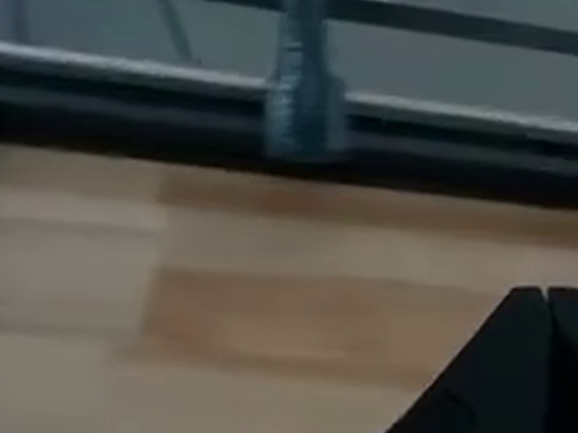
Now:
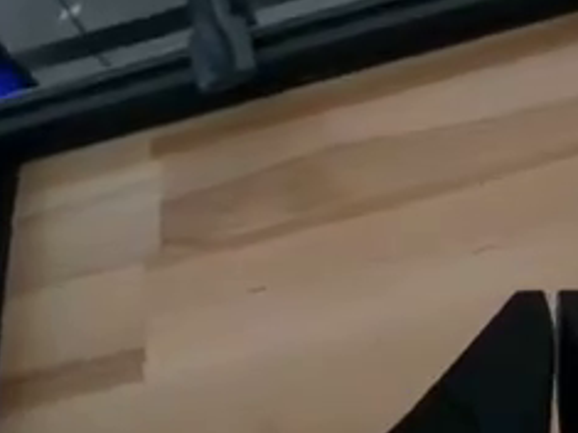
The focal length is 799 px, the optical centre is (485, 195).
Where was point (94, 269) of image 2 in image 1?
[37, 328]
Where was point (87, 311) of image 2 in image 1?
[9, 386]
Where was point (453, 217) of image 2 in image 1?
out of view
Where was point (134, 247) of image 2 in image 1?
[101, 317]
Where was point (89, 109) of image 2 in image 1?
[105, 113]
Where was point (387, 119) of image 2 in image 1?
[464, 270]
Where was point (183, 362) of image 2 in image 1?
out of view
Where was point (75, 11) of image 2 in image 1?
out of view
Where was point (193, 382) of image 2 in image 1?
out of view
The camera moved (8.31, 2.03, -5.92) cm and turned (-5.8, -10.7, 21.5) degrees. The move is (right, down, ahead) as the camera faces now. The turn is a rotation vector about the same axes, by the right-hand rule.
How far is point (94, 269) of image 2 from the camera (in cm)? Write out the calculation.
Match in image 1: (37, 328)
Lens distortion: small
Without the rotation = (37, 328) rotated by (5.8, 10.7, -21.5) degrees = (276, 355)
Shift in x = 276 - 94 = 182 px
Pixels from centre = 276 - 485 = -209 px
Depth = (focal length * move right - pixels from centre * move ahead) / shift = (799 * 8.31 - (-209) * (-5.92)) / 182 = (6639.69 - 1237.28) / 182 = 5402.41 / 182 = 29.7 cm
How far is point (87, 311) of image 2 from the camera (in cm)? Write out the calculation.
Match in image 1: (9, 386)
Lens distortion: small
Without the rotation = (9, 386) rotated by (5.8, 10.7, -21.5) degrees = (275, 410)
Shift in x = 275 - 87 = 188 px
Pixels from centre = 275 - 485 = -210 px
Depth = (focal length * move right - pixels from centre * move ahead) / shift = (799 * 8.31 - (-210) * (-5.92)) / 188 = (6639.69 - 1243.2) / 188 = 5396.49 / 188 = 28.7 cm
